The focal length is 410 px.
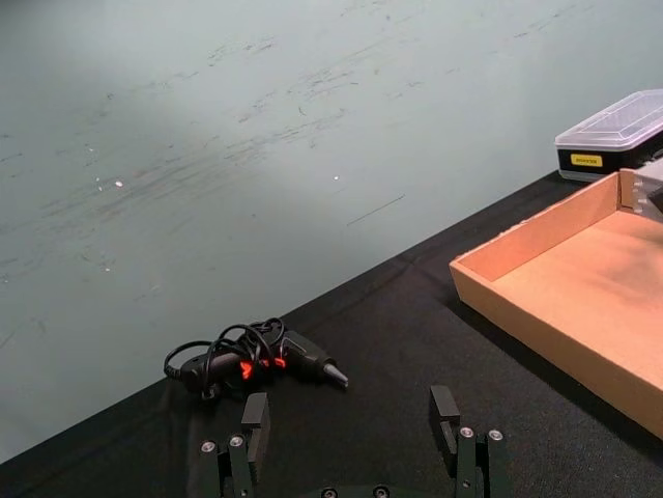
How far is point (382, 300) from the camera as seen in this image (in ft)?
1.33

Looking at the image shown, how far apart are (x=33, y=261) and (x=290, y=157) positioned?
423mm

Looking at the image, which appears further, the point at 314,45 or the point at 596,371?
the point at 314,45

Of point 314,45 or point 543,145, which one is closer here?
point 314,45

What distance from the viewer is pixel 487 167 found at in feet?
2.63

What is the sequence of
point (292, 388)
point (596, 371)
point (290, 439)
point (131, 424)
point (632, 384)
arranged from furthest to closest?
point (131, 424), point (292, 388), point (290, 439), point (596, 371), point (632, 384)

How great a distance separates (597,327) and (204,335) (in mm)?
616

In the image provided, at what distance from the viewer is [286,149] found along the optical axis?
0.67m

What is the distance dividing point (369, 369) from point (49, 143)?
55.1 centimetres

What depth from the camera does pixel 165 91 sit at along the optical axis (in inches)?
23.46

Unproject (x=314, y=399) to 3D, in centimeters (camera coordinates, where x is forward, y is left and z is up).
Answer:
(32.0, 1.5, -12.3)

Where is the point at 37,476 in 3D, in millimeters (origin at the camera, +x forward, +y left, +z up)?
(356, 260, -205)

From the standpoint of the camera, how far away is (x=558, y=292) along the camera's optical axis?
0.32 m

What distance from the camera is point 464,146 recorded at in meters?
0.77

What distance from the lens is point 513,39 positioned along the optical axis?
0.74 metres

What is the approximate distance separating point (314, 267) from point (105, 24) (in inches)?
19.01

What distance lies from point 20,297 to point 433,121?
736mm

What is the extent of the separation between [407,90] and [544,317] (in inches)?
21.53

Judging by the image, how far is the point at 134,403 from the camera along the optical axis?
400 millimetres

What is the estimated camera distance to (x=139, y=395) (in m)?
0.41

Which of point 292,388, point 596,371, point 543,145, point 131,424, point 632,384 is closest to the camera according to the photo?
point 632,384

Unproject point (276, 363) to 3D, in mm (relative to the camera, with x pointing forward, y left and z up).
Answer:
(351, 49, -104)
